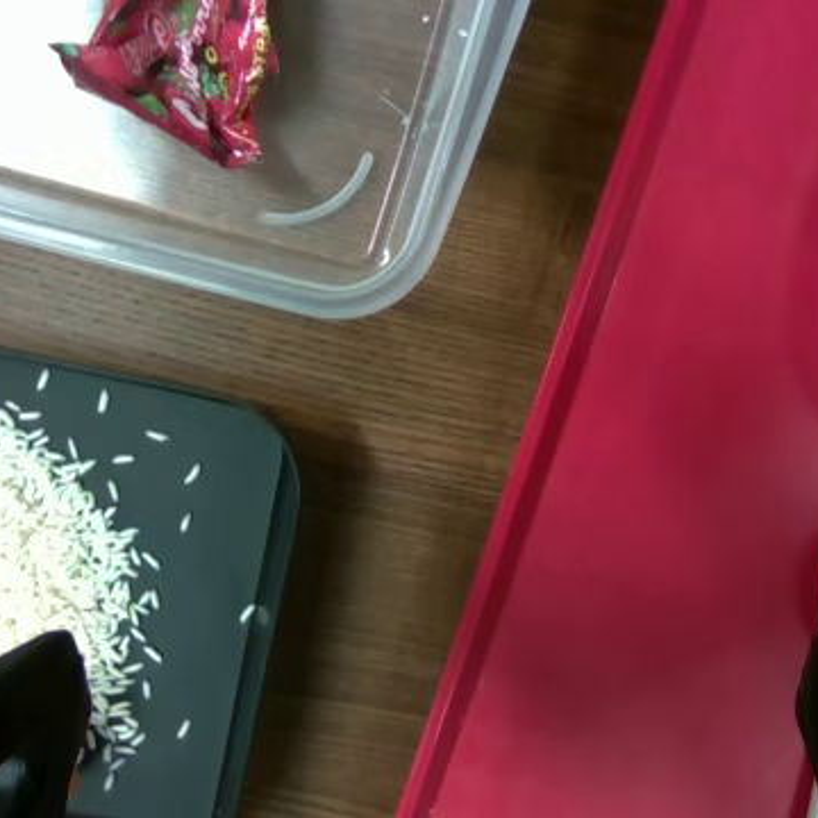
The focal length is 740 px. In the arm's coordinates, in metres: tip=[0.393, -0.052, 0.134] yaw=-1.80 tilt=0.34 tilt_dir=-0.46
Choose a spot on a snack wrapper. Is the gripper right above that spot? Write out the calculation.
Snack wrapper: pixel (178, 55)
Going straight down, the gripper lands at: (409, 458)
Offset right in the image ≈ -0.058 m
Offset up in the image ≈ 0.110 m
Image right, in the arm's axes = (cos(yaw), sin(yaw)) = (cos(-1.80), sin(-1.80)) = (-0.227, -0.974)
Image up, in the arm's axes = (-sin(yaw), cos(yaw)) = (0.974, -0.227)
Move = offset right × image right + offset up × image up = -0.058 × (-0.227, -0.974) + 0.110 × (0.974, -0.227) = (0.120, 0.032) m
New position = tip + move = (0.393, -0.052) + (0.120, 0.032) = (0.513, -0.020) m
Distance to move = √(0.120² + 0.032²) = 0.124 m
Lined up (within 0.02 m)? 0.124 ≥ 0.02, so no
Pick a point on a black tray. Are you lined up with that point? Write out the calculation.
Black tray: pixel (223, 560)
Going straight down, the gripper lands at: (409, 458)
Offset right in the image ≈ -0.059 m
Offset up in the image ≈ -0.031 m
Image right, in the arm's axes = (cos(yaw), sin(yaw)) = (cos(-1.80), sin(-1.80)) = (-0.227, -0.974)
Image up, in the arm's axes = (-sin(yaw), cos(yaw)) = (0.974, -0.227)
Move = offset right × image right + offset up × image up = -0.059 × (-0.227, -0.974) + (-0.031) × (0.974, -0.227) = (-0.017, 0.065) m
New position = tip + move = (0.393, -0.052) + (-0.017, 0.065) = (0.376, 0.013) m
Distance to move = √((-0.017)² + 0.065²) = 0.067 m
Lined up (within 0.02 m)? 0.067 ≥ 0.02, so no
